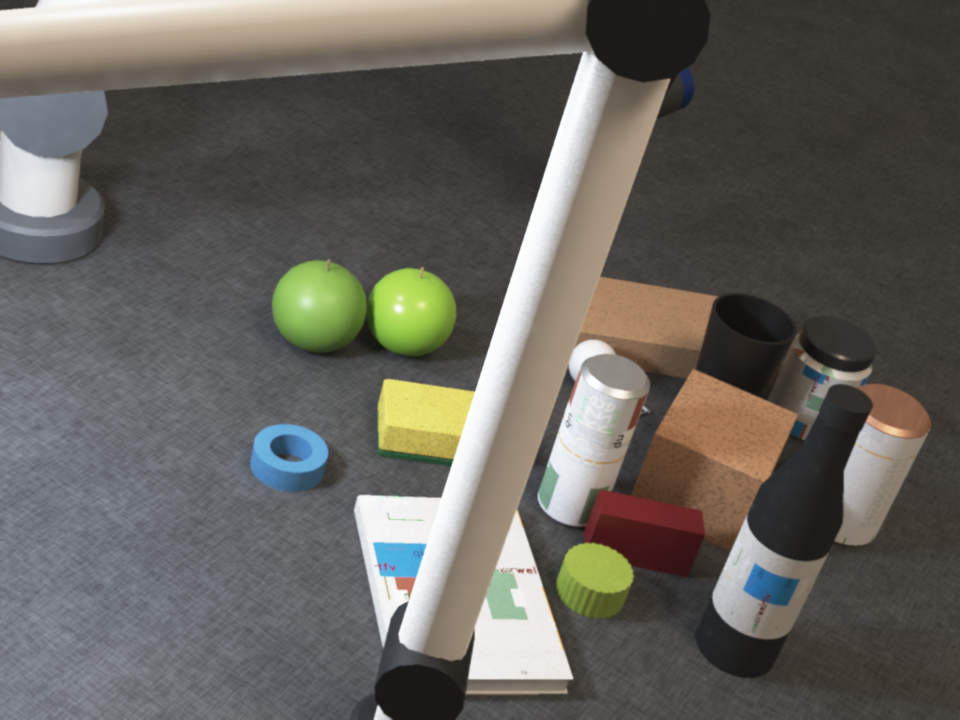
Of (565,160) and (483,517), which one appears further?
(483,517)

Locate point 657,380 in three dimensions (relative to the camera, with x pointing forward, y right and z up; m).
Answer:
(1.380, 0.159, -0.018)

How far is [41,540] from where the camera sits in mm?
1046

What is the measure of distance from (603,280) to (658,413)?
15.9 centimetres

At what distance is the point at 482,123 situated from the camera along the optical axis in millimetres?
1718

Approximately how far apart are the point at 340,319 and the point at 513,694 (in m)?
0.366

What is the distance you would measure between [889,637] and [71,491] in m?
0.616

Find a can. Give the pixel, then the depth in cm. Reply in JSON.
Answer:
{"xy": [880, 461], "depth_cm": 119.3}

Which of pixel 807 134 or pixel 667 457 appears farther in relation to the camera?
pixel 807 134

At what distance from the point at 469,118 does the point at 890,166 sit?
0.540 m

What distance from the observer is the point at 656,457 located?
1194mm

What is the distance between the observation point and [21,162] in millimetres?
1269

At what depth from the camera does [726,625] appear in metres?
1.080

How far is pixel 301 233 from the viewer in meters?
1.442

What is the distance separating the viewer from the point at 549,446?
1264mm

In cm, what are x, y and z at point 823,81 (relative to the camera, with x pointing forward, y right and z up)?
(205.8, 45.9, 37.2)

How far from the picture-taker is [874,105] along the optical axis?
2.032 meters

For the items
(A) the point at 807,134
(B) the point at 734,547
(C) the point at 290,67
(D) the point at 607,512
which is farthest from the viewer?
(A) the point at 807,134

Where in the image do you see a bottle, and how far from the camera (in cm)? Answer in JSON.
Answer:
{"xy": [783, 543], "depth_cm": 102.7}
